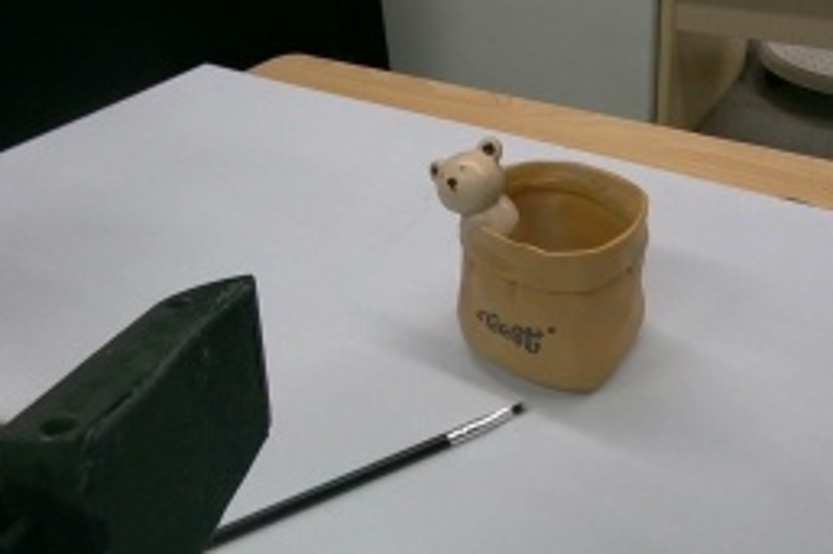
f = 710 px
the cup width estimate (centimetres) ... 7
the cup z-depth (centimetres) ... 27
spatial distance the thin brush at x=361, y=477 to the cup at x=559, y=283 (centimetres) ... 11
